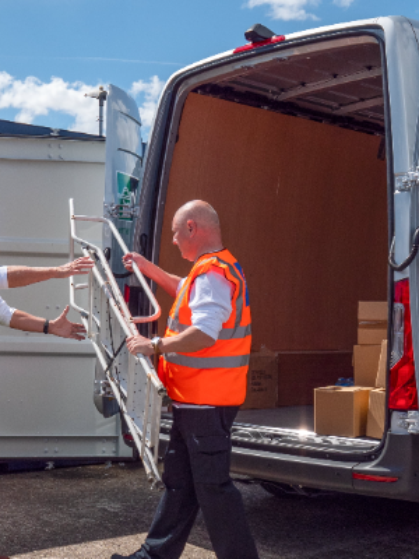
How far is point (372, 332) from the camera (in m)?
4.336
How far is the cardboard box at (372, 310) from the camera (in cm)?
439.3
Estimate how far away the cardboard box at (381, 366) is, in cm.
385.3
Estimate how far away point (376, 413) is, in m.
3.779
